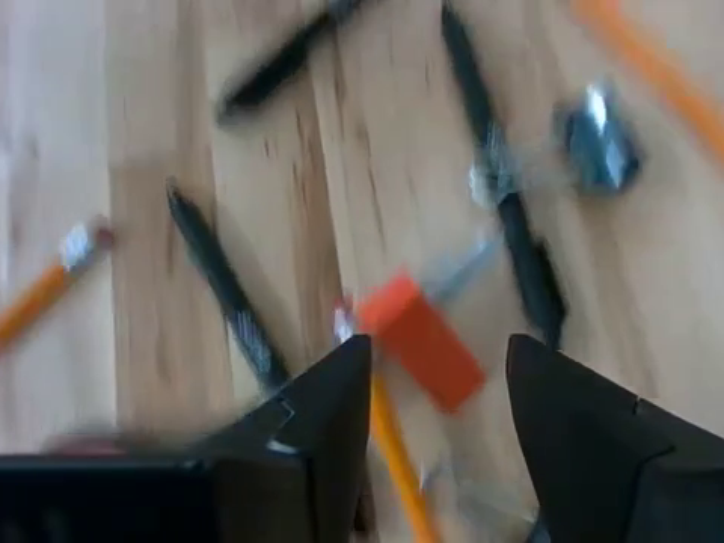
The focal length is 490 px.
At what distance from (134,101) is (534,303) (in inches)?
7.08

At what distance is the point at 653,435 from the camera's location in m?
0.060

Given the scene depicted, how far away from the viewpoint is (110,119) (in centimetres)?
21.1

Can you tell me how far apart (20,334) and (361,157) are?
146 mm

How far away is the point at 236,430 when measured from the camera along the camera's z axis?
6.5cm

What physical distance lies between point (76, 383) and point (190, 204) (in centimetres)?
7.8

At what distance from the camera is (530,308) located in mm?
159

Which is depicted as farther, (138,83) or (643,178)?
(138,83)

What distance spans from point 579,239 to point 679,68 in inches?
3.07

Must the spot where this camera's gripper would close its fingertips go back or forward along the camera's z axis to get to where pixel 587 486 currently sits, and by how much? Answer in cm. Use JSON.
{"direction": "back", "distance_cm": 4.1}

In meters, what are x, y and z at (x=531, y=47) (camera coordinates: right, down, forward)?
(0.066, -0.088, 0.186)

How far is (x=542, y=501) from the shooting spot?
83 mm

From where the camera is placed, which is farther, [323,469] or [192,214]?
[192,214]

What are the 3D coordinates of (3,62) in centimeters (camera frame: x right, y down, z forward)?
(-15.6, -9.1, 22.7)

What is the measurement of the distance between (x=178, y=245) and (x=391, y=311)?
95 millimetres

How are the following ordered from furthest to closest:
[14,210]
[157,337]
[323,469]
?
[14,210] > [157,337] > [323,469]

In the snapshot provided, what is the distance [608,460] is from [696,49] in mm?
183

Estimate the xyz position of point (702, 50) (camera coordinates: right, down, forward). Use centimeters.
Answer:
(12.9, -8.4, 17.3)

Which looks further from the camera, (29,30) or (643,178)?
(29,30)

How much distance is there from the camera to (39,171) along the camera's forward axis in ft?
0.694

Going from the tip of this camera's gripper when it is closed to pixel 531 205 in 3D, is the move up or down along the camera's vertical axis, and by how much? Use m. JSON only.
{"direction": "up", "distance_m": 0.044}

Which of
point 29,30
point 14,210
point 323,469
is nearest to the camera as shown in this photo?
point 323,469

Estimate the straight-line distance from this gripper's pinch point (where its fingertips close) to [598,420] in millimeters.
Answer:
45

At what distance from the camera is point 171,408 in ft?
0.588

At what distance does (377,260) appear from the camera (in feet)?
0.584

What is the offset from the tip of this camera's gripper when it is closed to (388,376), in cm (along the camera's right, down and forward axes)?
(-1.0, 1.6, 6.0)

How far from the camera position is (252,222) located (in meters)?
0.190
